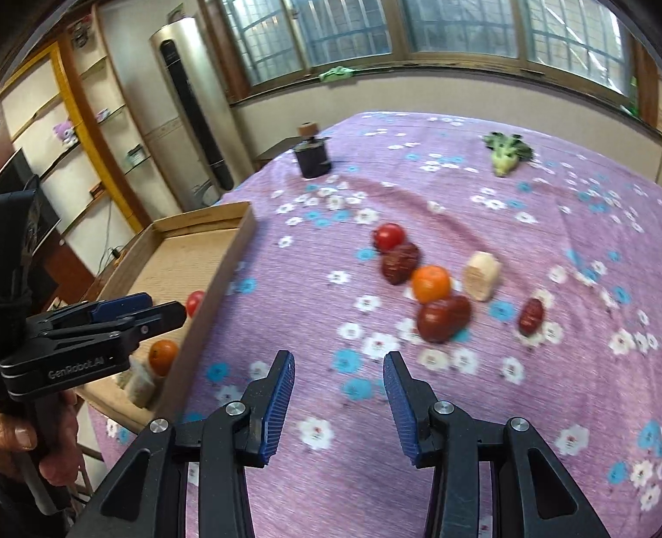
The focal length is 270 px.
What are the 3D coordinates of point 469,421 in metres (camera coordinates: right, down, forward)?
(0.042, 0.046, 0.063)

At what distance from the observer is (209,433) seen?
60mm

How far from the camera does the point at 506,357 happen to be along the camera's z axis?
157mm

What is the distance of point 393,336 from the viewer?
197 millimetres

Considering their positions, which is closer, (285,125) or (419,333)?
(419,333)

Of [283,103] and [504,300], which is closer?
[504,300]

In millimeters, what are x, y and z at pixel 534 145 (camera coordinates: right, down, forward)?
(409, -263, 382)

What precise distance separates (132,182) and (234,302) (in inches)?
78.92

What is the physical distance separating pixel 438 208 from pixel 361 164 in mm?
211

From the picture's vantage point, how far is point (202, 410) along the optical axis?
0.606 feet

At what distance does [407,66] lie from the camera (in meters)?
0.99

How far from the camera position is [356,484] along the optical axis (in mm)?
125

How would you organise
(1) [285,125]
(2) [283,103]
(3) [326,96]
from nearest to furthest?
(3) [326,96]
(2) [283,103]
(1) [285,125]

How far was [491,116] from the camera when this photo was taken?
3.045 ft

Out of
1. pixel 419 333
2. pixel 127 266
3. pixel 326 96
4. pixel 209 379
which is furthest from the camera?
pixel 326 96

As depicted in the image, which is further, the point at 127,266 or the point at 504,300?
the point at 127,266

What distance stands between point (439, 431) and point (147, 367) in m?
0.28

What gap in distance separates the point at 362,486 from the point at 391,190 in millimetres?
311

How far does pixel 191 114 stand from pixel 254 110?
1.576ft

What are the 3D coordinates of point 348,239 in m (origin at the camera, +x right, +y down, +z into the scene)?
(0.019, -0.033, 0.293)

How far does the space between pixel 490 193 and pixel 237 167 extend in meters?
1.94

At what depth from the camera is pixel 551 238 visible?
21.3cm

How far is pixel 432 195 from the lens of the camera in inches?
12.47
